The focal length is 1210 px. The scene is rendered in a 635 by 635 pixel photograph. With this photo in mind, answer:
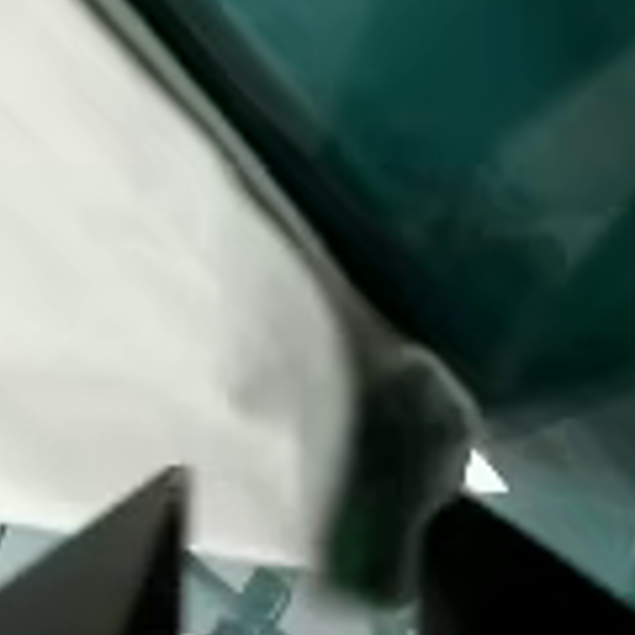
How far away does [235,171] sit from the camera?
0.519 feet

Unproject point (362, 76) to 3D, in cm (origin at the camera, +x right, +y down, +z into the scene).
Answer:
(0.5, -2.9, 14.5)

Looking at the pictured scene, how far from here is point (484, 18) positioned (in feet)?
0.439

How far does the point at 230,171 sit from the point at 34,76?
28 millimetres

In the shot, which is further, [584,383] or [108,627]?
[584,383]

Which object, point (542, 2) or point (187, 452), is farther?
point (187, 452)

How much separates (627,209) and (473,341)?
3.1 centimetres

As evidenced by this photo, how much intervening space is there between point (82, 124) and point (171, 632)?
2.63 inches

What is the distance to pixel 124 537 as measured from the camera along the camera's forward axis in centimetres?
13.8

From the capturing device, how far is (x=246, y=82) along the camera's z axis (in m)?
0.151

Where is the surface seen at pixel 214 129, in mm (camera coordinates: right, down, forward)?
(-13, -24, 155)

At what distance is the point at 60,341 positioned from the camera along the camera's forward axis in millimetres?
196

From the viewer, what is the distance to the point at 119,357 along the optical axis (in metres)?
0.193

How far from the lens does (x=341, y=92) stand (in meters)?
0.147

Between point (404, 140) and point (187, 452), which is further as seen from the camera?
point (187, 452)

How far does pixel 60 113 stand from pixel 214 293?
3.4cm

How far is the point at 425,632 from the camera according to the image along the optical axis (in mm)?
151

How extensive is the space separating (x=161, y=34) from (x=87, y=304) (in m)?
0.051

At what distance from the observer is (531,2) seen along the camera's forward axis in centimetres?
13.0

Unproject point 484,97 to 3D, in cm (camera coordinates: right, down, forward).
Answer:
(1.9, -2.5, 14.0)

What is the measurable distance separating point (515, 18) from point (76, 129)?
0.061m
